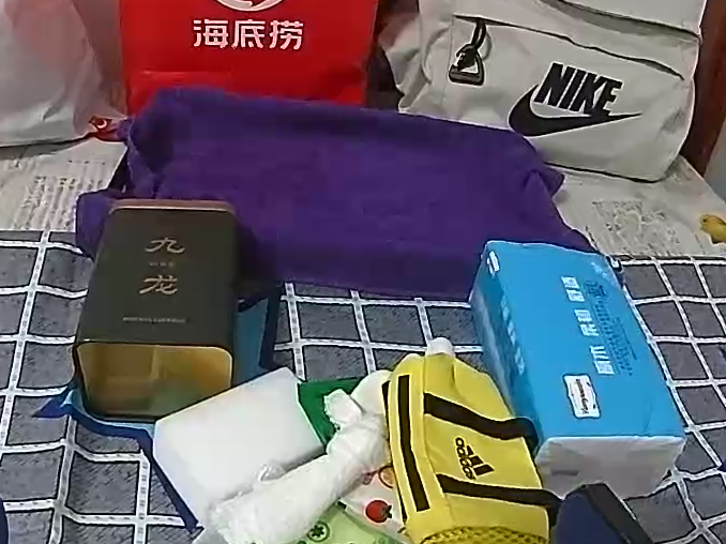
[request] Find a grey Nike bag. Give the pixel, then the depth in mm. Answer none if you can't see it.
[reply] [550, 70], 554 millimeters
[request] Where in the image do you see the dark tin, and how far from the camera (in mm)? Answer none if you can't see it.
[reply] [160, 311], 322 millimeters
[request] The blue tissue pack — depth (mm)? Use a full sentence. Answer none if you can't see it.
[reply] From the viewpoint of this photo, the blue tissue pack is 322 millimeters away.
[request] Point to a white sponge, then give the depth in mm. Answer none if you can't see it.
[reply] [235, 440], 300 millimeters
